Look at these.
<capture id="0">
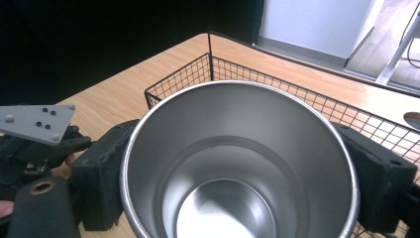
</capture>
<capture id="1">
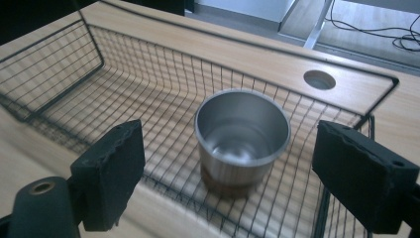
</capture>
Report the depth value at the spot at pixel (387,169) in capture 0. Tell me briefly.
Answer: 6.0 centimetres, roughly.
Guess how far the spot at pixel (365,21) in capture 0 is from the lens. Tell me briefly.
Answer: I'd estimate 156.8 centimetres.
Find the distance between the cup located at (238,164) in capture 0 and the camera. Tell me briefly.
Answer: 10.8 centimetres.
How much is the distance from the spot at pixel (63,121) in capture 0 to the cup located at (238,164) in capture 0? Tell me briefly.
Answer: About 19.1 centimetres apart.
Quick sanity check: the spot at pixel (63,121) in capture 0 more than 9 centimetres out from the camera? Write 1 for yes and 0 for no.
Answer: 1
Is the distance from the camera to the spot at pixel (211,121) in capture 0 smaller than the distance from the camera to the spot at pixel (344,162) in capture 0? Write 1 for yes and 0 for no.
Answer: 0
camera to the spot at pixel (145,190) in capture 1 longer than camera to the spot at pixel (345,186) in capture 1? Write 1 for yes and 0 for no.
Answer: 1
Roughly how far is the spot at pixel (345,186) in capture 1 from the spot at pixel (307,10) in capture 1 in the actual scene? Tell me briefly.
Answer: roughly 237.4 centimetres
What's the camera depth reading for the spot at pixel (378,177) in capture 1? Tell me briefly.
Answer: That's 6.3 centimetres.
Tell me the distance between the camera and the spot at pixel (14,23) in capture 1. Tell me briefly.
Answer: That's 96.9 centimetres.
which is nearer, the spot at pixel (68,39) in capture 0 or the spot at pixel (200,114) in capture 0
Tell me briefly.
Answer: The spot at pixel (200,114) in capture 0.
